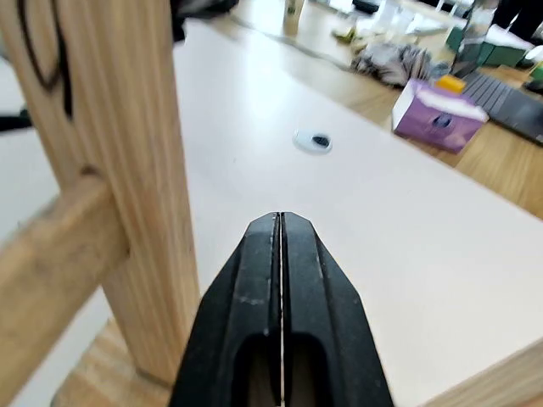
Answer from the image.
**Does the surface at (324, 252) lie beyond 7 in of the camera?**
nope

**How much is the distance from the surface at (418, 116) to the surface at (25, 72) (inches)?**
around 19.6 in

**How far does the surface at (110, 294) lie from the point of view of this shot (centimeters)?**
around 12.6 cm

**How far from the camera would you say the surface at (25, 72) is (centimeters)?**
around 7.0 cm

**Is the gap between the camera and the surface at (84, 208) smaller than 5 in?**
yep

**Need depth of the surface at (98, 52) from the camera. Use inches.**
around 2.5 in

